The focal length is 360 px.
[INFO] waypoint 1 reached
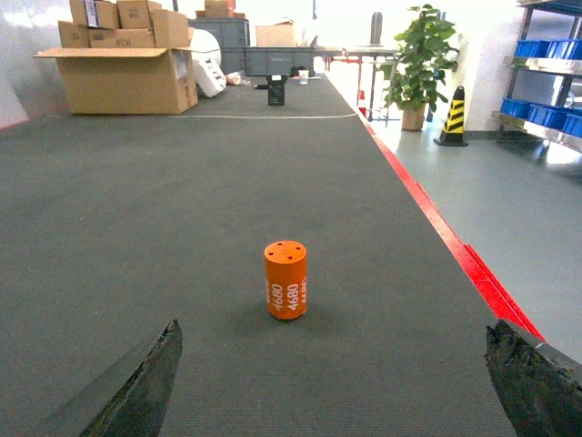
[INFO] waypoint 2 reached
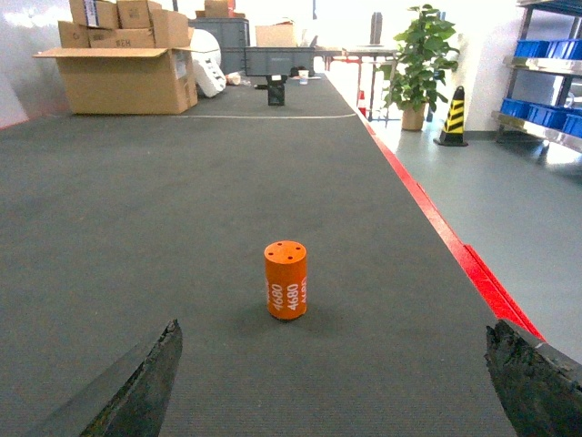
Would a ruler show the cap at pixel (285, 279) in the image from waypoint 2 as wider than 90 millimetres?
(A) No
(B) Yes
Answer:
(A) No
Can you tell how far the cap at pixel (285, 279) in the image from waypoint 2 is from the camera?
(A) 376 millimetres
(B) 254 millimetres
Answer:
(A) 376 millimetres
